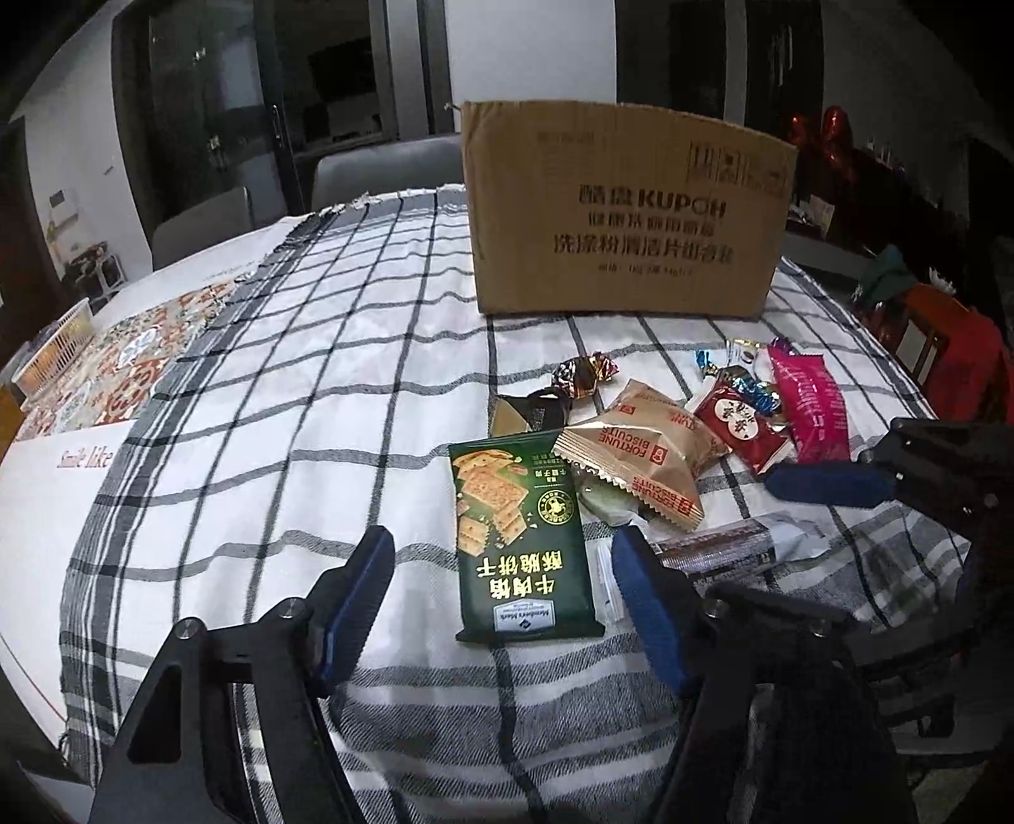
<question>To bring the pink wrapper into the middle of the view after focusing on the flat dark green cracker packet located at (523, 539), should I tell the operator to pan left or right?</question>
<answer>Right</answer>
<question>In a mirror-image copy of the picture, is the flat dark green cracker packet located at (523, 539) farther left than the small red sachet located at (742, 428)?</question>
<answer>No</answer>
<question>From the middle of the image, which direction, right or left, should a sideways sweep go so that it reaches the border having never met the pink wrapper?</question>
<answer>Left</answer>
